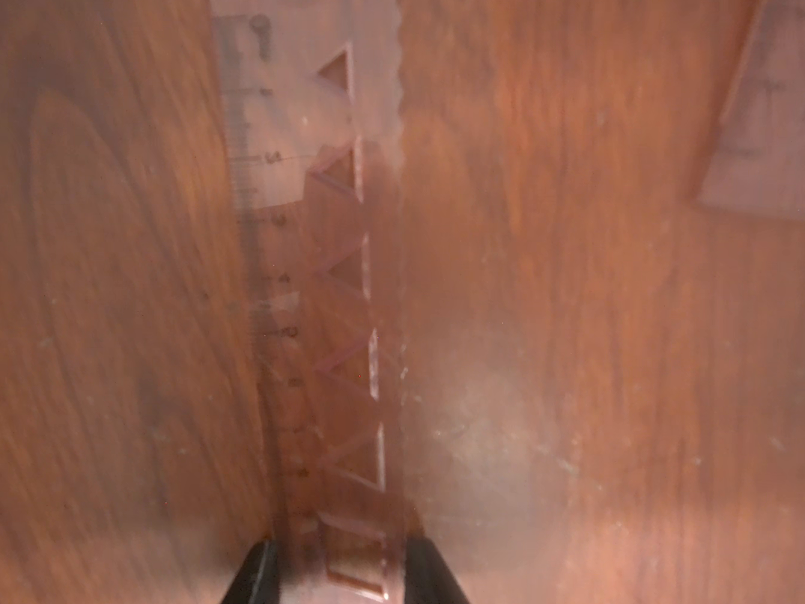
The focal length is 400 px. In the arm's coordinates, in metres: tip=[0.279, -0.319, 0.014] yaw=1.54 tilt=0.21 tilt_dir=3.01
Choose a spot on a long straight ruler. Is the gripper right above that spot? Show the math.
Long straight ruler: at (303, 32)
Going straight down, the gripper lands at: (347, 544)
Gap right in the image ~ -0.008 m
Gap up in the image ~ 0.100 m
Image right, in the arm's axes = (cos(yaw), sin(yaw)) = (cos(1.54), sin(1.54)) = (0.031, 1.000)
Image up, in the arm's axes = (-sin(yaw), cos(yaw)) = (-1.000, 0.031)
Move = gap right * image right + gap up * image up = -0.008 * (0.031, 1.000) + 0.100 * (-1.000, 0.031) = (-0.100, -0.005) m
Target = tip + move = (0.279, -0.319) + (-0.100, -0.005) = (0.179, -0.324) m
Distance to move = sqrt((-0.100)**2 + (-0.005)**2) = 0.100 m
Lined up (within 0.02 m)? 0.100 >= 0.02, so no
